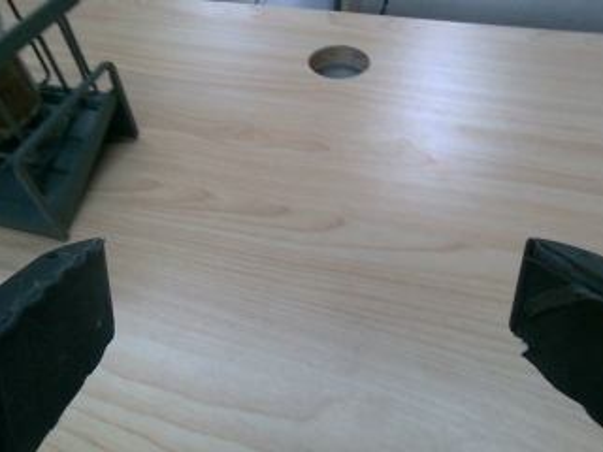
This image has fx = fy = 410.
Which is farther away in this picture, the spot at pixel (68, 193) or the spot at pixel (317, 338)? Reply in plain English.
The spot at pixel (68, 193) is more distant.

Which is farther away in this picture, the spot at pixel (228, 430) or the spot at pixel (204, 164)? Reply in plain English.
The spot at pixel (204, 164) is more distant.

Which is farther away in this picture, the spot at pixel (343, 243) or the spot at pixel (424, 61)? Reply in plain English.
The spot at pixel (424, 61) is more distant.

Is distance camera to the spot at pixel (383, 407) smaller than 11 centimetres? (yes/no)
no

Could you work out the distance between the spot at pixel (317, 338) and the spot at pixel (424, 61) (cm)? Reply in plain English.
It comes to 24.8 centimetres.

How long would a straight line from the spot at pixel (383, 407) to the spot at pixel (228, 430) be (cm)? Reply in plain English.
Somewhere around 6.5 centimetres.

